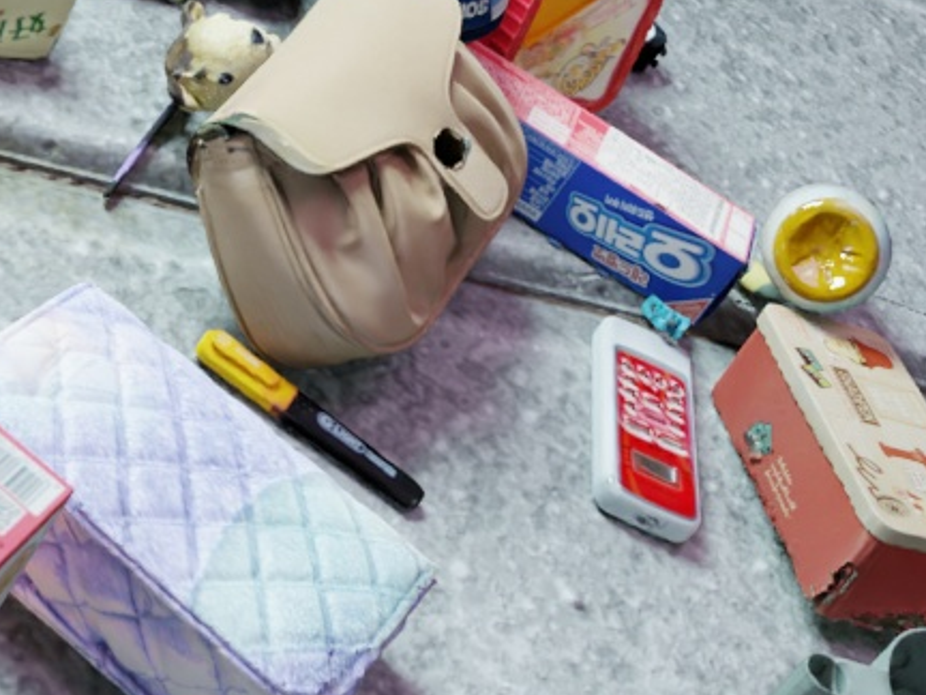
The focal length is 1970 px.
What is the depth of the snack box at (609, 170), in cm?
110.9
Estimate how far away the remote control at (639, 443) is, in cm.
99.8
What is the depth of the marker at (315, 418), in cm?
89.3
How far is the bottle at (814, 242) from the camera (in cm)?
111.9
